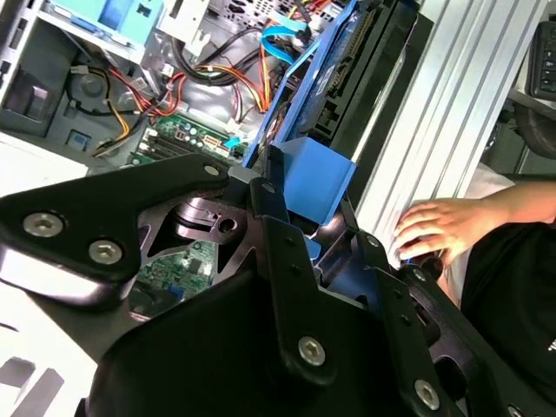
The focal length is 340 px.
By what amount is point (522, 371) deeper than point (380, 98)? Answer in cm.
51.6

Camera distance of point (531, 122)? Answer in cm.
100.5

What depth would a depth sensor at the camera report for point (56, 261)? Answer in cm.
6.1

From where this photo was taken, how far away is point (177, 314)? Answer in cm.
6.8

